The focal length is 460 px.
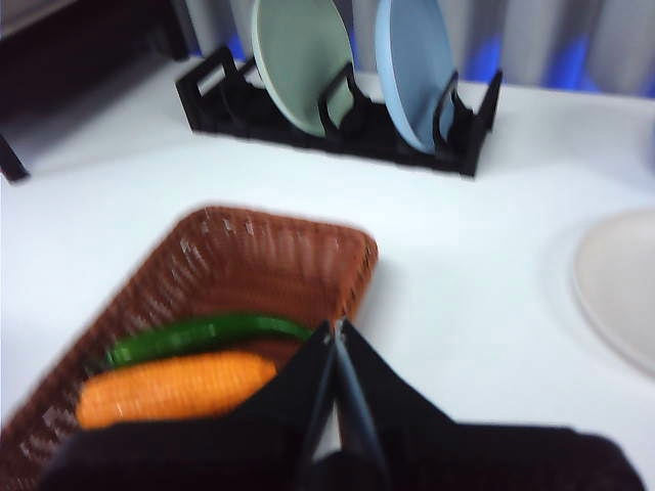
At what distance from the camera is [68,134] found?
71.1 centimetres

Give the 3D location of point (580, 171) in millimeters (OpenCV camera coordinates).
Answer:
(288, -86, 546)

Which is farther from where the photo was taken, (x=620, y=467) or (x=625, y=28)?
(x=625, y=28)

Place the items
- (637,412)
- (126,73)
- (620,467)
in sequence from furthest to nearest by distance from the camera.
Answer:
1. (126,73)
2. (637,412)
3. (620,467)

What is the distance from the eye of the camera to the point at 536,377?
372mm

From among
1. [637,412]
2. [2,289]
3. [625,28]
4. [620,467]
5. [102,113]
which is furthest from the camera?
[102,113]

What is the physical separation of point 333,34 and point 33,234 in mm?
462

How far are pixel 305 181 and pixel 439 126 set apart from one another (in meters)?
0.17

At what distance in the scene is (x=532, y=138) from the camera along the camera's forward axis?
1.975ft

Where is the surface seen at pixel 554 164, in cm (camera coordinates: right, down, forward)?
(26.4, -9.7, 56.0)

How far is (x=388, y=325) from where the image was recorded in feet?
1.37

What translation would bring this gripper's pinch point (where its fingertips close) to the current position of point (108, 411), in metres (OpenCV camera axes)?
(-0.154, 0.089, 0.183)

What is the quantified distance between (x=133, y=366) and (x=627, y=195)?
52.0cm

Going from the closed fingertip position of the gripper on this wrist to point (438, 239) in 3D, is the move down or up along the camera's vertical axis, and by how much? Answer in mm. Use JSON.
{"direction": "up", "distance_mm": 30}

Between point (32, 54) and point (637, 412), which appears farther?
point (32, 54)

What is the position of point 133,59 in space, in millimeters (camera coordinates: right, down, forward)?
(-391, -357, 898)

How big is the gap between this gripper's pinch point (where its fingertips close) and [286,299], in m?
0.30

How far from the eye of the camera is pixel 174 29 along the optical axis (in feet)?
2.80

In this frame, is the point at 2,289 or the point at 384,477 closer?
the point at 384,477

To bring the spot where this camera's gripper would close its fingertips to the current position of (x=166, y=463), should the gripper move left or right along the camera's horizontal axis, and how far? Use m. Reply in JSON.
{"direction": "left", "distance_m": 0.019}

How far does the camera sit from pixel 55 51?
0.66 metres

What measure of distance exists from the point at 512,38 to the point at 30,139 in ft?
2.42

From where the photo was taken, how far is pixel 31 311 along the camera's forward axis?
0.46m

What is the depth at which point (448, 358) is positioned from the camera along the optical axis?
39.1cm

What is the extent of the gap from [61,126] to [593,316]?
0.77m

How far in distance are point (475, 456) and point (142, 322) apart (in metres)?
0.39

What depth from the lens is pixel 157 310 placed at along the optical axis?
40.5cm
